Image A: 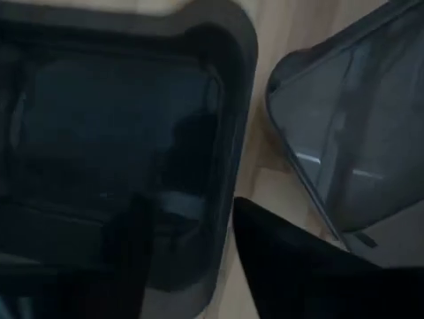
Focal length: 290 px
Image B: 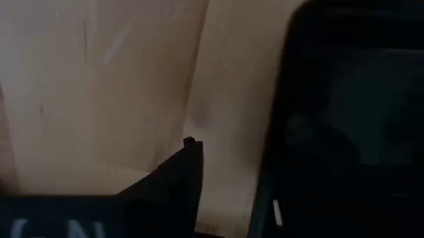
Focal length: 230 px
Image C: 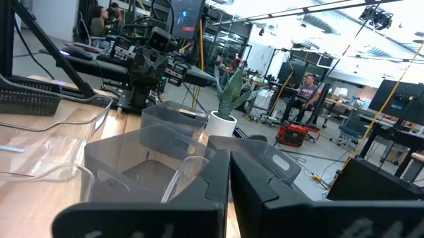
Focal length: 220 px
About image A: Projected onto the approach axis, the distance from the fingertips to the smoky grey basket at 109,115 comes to 123 mm.
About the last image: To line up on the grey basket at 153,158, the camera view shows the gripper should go down.
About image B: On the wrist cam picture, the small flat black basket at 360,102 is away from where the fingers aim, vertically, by 23 mm up.
